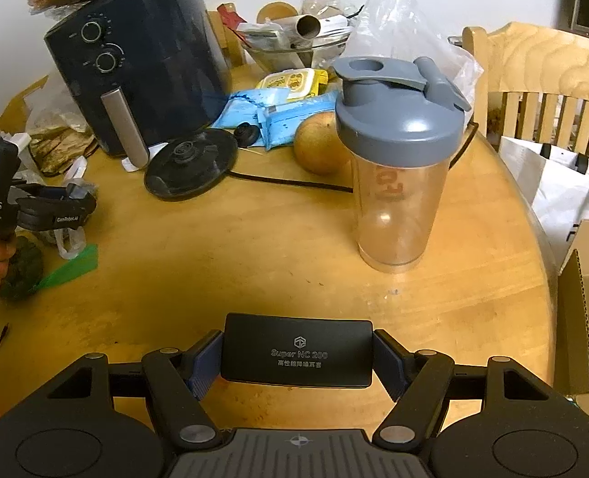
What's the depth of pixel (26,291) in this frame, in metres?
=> 0.403 metres
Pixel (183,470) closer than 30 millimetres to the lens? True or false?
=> False
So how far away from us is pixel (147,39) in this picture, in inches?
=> 15.5 inches
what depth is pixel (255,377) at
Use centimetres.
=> 11.8 centimetres
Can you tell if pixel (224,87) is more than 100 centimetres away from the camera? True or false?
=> False
